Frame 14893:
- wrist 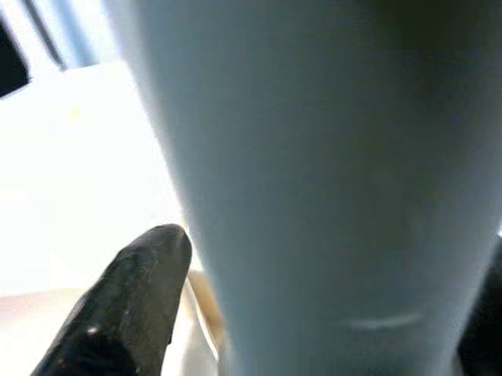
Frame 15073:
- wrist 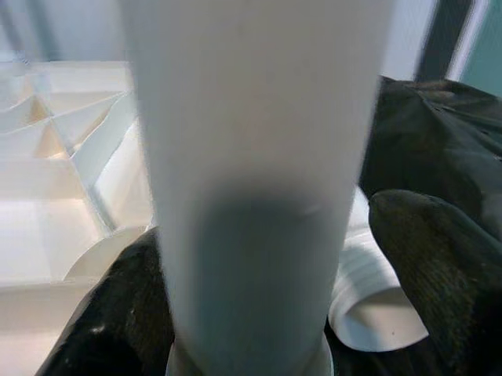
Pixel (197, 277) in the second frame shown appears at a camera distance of 6.1 cm.
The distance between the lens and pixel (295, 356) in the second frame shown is 6.7 cm.
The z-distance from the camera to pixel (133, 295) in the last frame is 6.2 cm.
